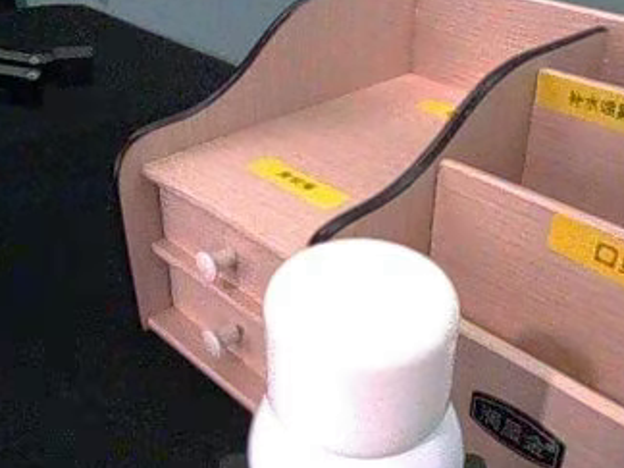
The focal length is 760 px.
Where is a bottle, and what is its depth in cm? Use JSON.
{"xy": [353, 438], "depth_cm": 12.3}
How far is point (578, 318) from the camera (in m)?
0.251
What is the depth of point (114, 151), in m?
0.527
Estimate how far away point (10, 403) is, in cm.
31.5
